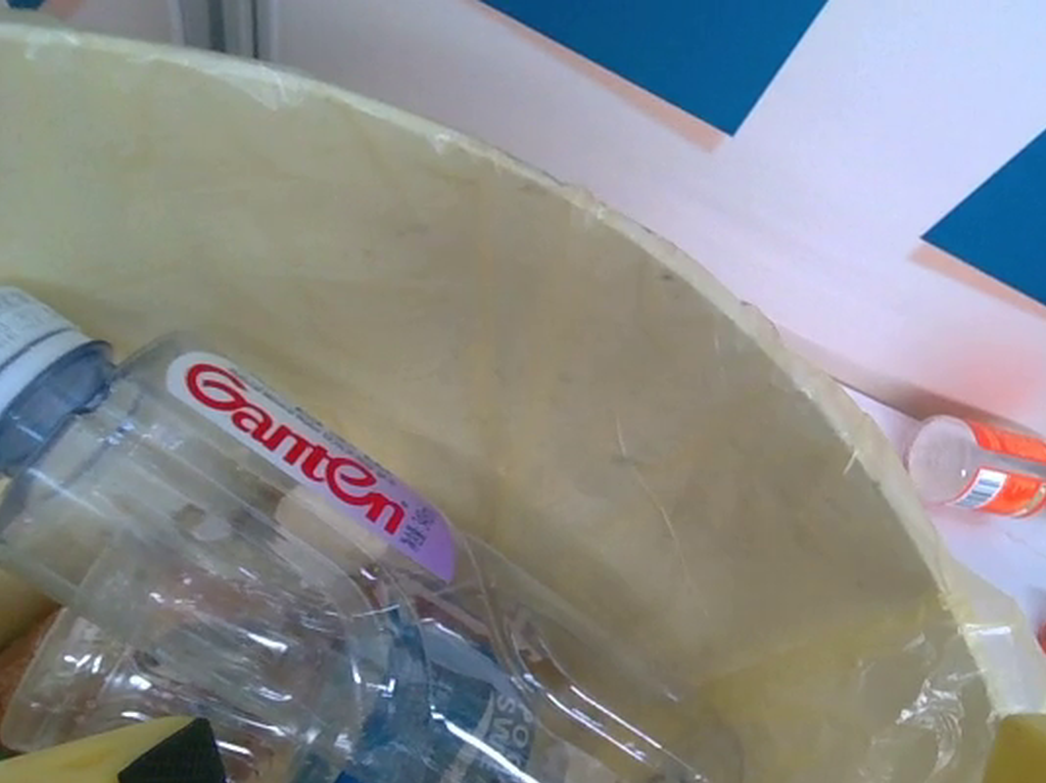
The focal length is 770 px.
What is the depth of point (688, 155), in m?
0.430
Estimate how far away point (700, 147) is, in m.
0.423
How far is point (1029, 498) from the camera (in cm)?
50.9
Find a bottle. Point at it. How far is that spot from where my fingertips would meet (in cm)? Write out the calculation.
Where the fingertips would meet: pixel (601, 755), depth ≈ 9.4 cm
Bottle: pixel (972, 464), depth ≈ 48.4 cm
Ahead = object depth − fingertip depth = 48.4 − 9.4 = 39.0 cm
Right of the fingertips ≈ 24.1 cm
Down from the fingertips ≈ -3.7 cm
Total distance = √(ahead² + right² + down²) = √(39.0² + 24.1² + (-3.7)²) = 46.0 cm
